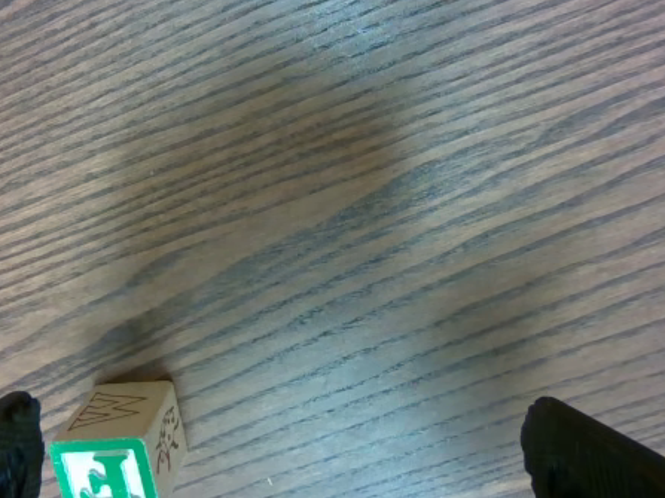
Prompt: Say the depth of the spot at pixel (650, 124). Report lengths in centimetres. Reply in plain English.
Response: Somewhere near 14 cm.

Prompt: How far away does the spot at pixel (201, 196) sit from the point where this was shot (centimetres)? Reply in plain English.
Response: I'd estimate 15 cm.

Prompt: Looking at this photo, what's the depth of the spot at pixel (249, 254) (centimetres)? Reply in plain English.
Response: The depth is 15 cm.

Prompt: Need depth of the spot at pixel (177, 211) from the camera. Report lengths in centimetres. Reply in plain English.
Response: Looks like 15 cm.

